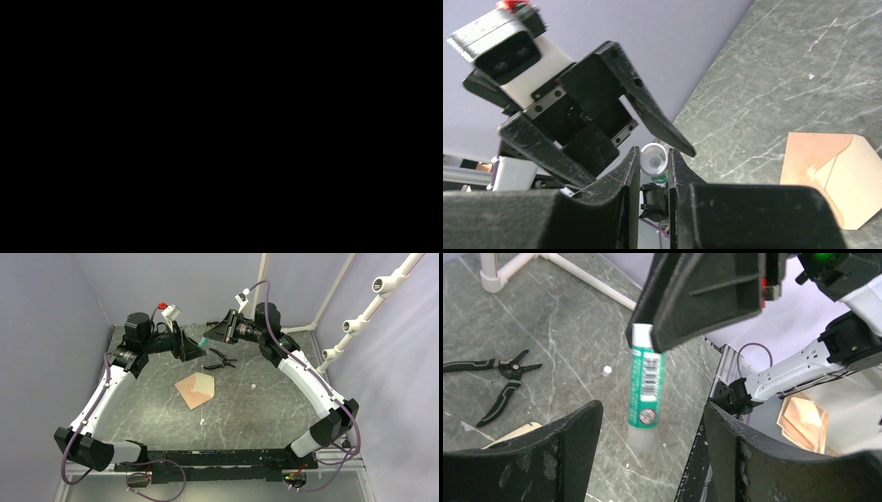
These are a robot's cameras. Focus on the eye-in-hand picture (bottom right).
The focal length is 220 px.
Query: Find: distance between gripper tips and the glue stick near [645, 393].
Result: 2.9 centimetres
